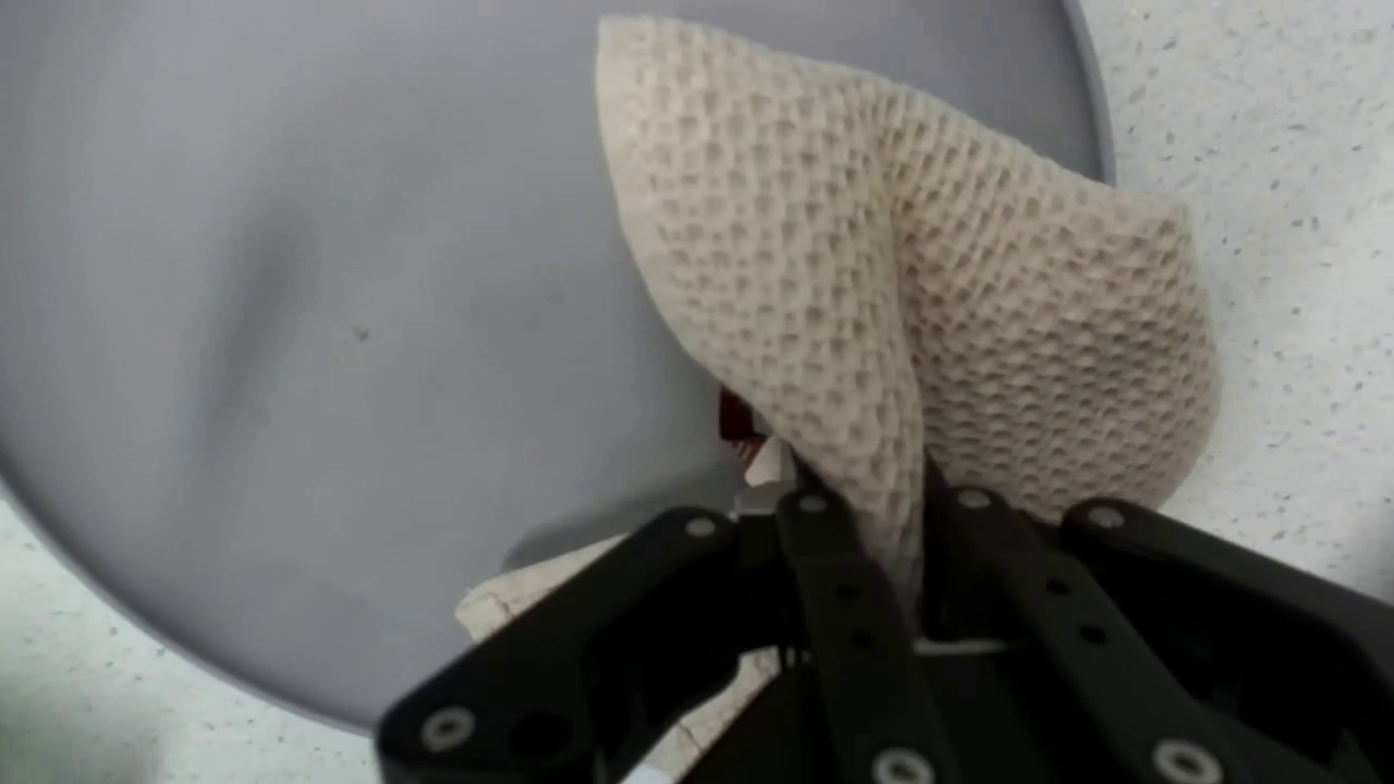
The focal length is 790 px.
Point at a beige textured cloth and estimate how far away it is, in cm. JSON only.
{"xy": [927, 292], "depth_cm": 14.4}
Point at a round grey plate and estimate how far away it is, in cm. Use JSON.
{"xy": [355, 395], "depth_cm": 19.8}
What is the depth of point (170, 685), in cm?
23.9
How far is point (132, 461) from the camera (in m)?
0.199
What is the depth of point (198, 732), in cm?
24.7
